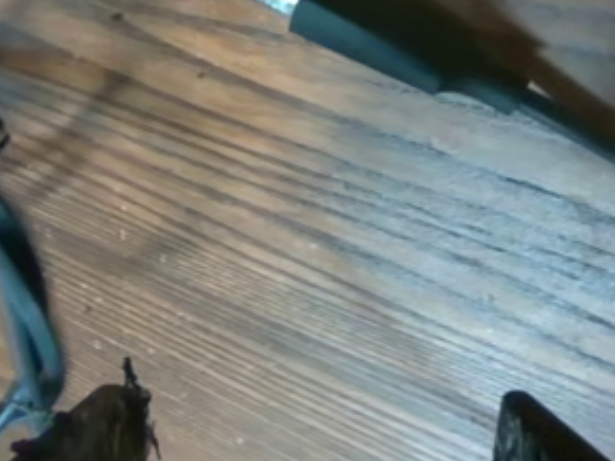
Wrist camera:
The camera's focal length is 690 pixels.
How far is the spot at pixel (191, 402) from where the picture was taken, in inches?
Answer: Approximately 8.6 inches.
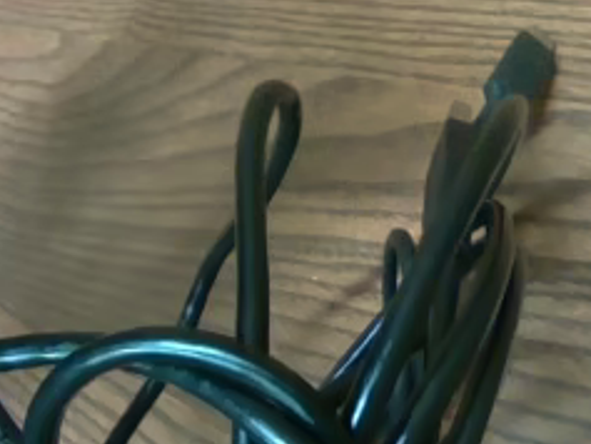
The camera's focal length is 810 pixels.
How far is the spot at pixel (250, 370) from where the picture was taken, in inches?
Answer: Approximately 3.9 inches.
